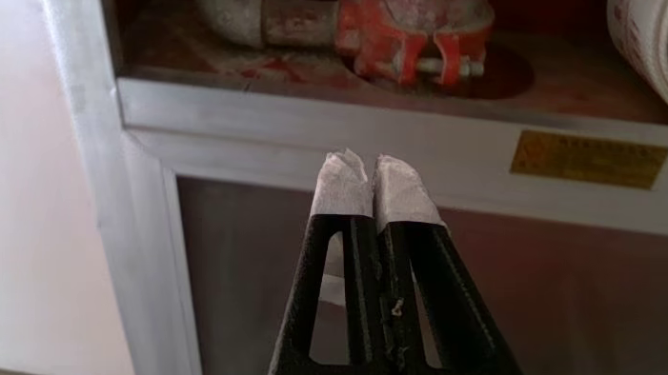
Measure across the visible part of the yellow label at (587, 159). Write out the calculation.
Real size: about 9.3 cm
Edge pixels: (515, 150), (663, 169)
Size in pixels = sqrt((663 - 515)^2 + (169 - 150)^2) = 149 px
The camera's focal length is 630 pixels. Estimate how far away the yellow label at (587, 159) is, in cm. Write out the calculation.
Depth = focal length * real size / size in pixels = 630 * 9.3 / 149 = 39.3 cm
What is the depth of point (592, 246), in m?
0.45
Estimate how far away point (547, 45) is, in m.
0.50
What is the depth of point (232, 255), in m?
0.51
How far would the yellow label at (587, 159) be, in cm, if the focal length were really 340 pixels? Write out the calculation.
Depth = focal length * real size / size in pixels = 340 * 9.3 / 149 = 21.2 cm
